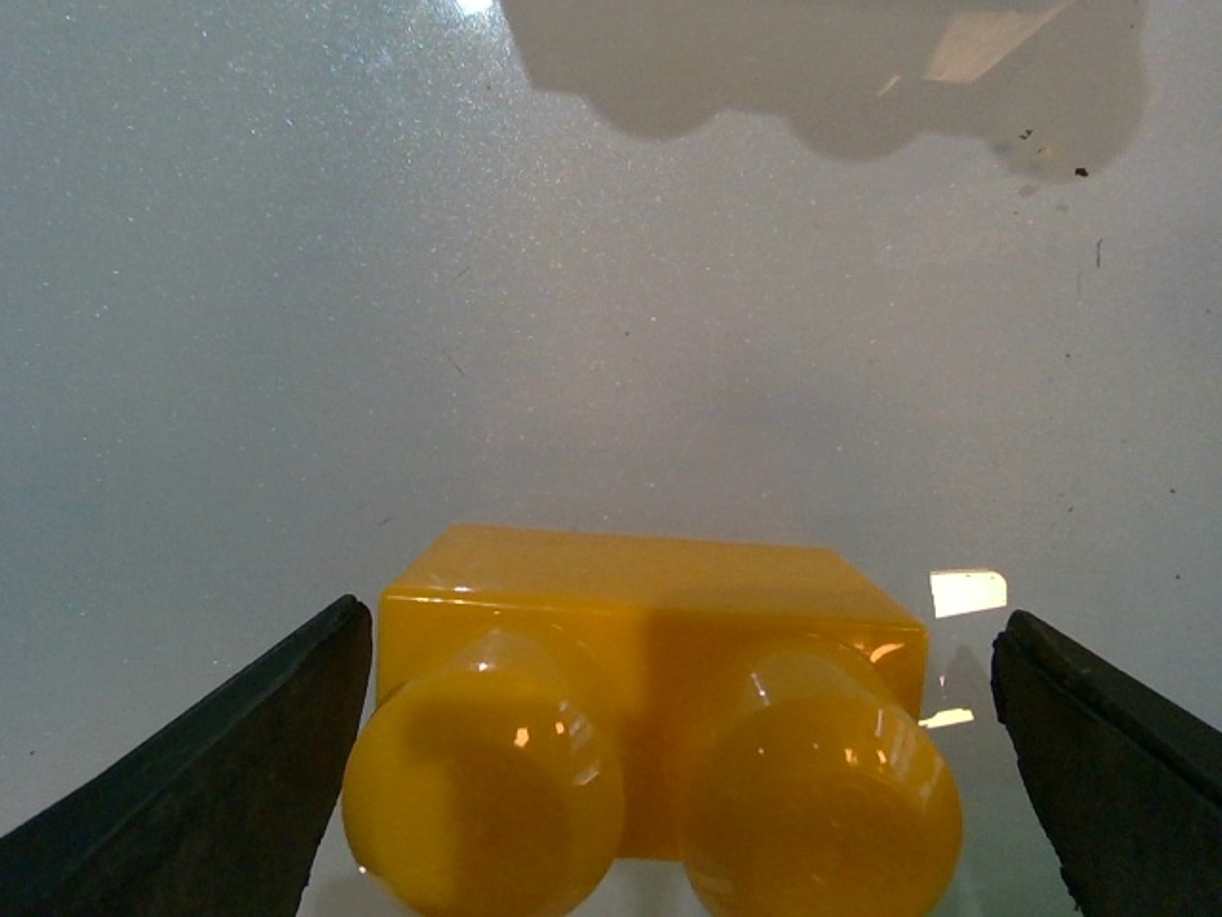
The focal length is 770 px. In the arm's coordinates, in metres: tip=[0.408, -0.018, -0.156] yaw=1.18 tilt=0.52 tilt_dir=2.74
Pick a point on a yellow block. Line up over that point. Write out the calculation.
Yellow block: at (652, 640)
Where the gripper would land: (675, 629)
Error right in the image ≈ -0.004 m
Error up in the image ≈ 0.003 m
Image right, in the arm's axes = (cos(yaw), sin(yaw)) = (cos(1.18), sin(1.18)) = (0.381, 0.925)
Image up, in the arm's axes = (-sin(yaw), cos(yaw)) = (-0.925, 0.381)
Move = error right · image right + error up · image up = -0.004 · (0.381, 0.925) + 0.003 · (-0.925, 0.381) = (-0.004, -0.003) m
New position = tip + move = (0.408, -0.018) + (-0.004, -0.003) = (0.404, -0.021) m
Length of the move = √((-0.004)² + (-0.003)²) = 0.005 m
Lined up already (within 0.02 m)? 0.005 < 0.02, so yes
